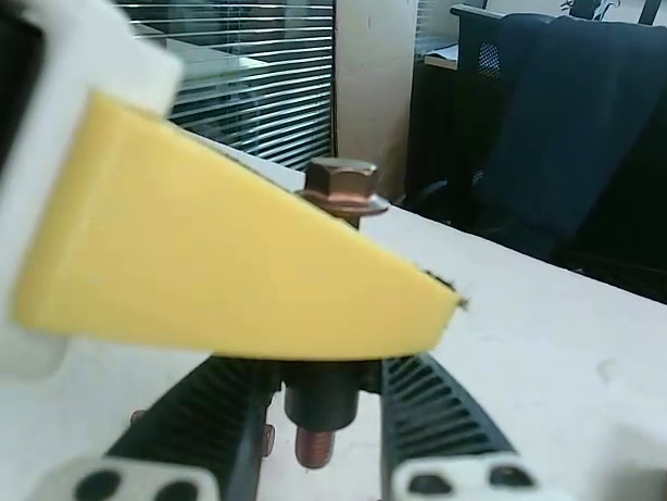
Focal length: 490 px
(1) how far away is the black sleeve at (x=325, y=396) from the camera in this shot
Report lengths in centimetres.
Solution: About 12.4 centimetres.
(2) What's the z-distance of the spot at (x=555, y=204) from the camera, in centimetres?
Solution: 47.0 centimetres or so.
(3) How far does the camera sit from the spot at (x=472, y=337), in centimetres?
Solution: It's about 36.2 centimetres away.
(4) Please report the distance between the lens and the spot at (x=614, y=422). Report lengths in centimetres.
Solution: About 30.3 centimetres.
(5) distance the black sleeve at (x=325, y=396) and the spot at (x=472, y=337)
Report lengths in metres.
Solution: Close to 0.262 metres.
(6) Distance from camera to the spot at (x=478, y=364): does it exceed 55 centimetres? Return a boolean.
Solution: False
